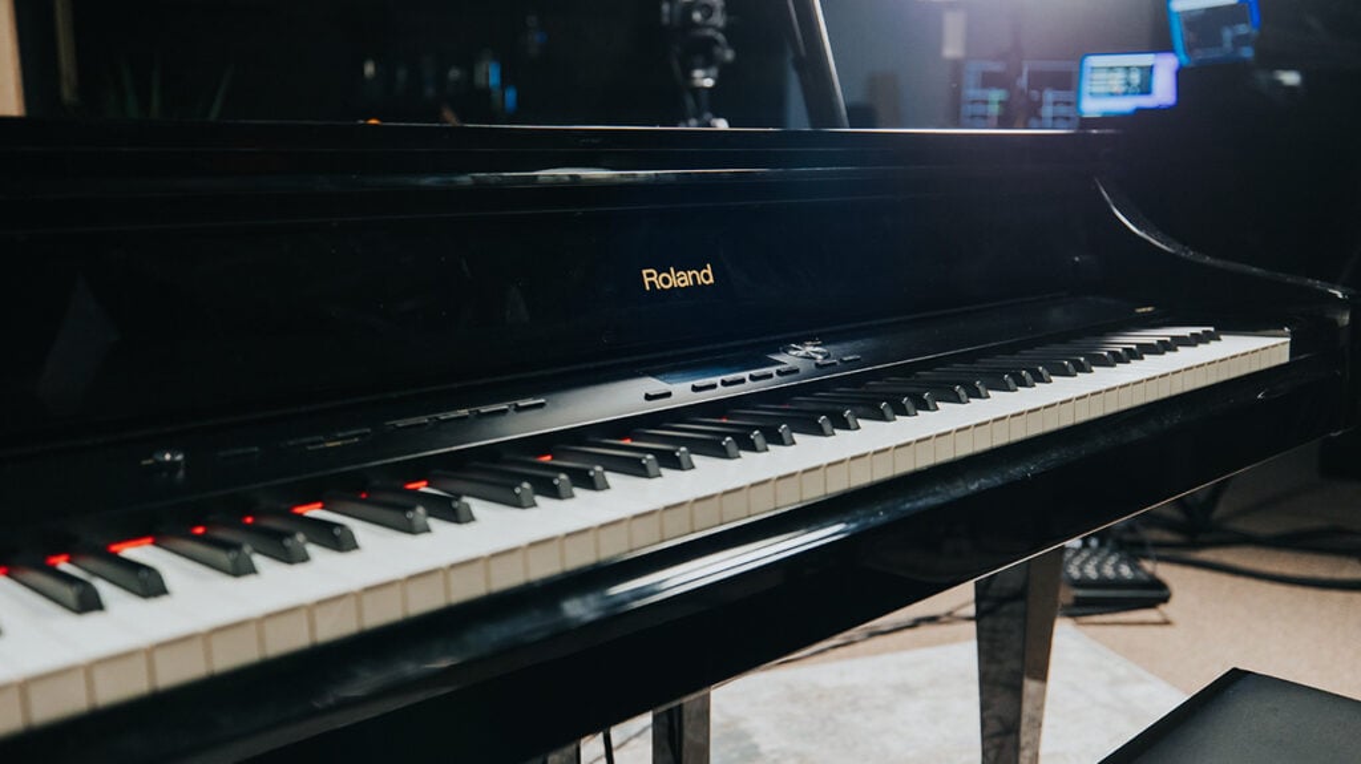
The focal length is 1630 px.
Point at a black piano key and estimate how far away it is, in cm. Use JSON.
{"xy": [379, 513], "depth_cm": 118.0}
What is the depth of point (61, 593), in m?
1.09
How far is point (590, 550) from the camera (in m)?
1.19
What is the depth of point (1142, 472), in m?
1.51
